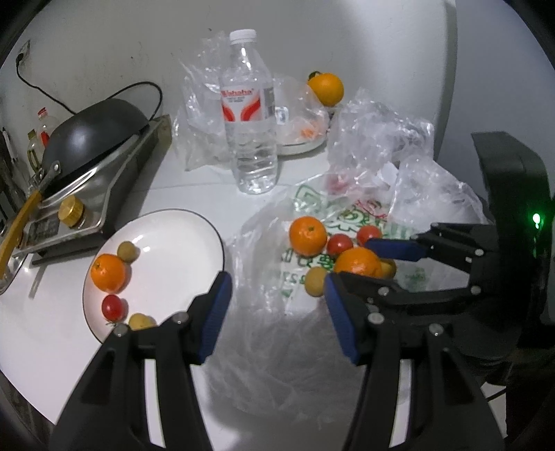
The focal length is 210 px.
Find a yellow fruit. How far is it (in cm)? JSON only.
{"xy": [328, 88], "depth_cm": 42.1}
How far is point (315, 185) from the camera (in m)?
0.26
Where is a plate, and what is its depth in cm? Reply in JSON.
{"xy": [180, 260], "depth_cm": 21.5}
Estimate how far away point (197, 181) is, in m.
0.34
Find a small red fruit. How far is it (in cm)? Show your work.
Pixel: (340, 241)
Endpoints: (326, 250), (349, 237)
Size in pixels = √((349 − 326)² + (250 − 237)²) = 26 px
Actual size ≈ 2.7 cm
Distance from the camera = focal length × actual size ÷ size in pixels = 210 × 2.7 ÷ 26 = 21.8 cm
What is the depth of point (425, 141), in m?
0.21
